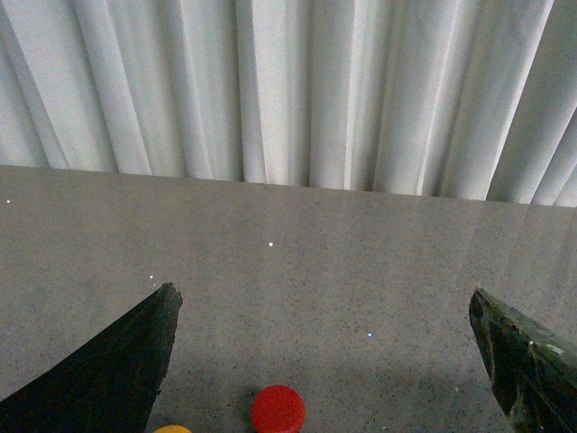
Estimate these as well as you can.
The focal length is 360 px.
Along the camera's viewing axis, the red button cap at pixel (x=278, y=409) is 0.250 meters out.
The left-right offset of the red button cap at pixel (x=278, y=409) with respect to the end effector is 0.016 meters to the left.
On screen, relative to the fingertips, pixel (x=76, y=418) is lower.
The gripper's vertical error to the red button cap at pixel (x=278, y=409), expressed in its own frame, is 0.169 meters down.
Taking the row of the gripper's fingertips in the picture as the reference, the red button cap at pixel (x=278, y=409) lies below it.
